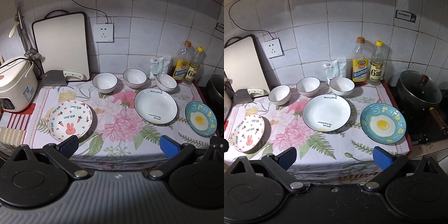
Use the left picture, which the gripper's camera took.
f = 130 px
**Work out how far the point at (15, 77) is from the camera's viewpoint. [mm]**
~434 millimetres

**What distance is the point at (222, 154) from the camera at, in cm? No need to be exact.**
~6 centimetres

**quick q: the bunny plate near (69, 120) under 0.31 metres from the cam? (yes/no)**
no

